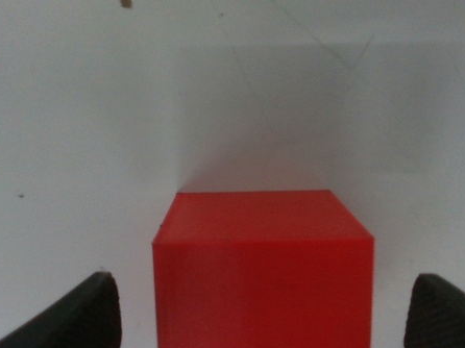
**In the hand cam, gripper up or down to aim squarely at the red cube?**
Up.

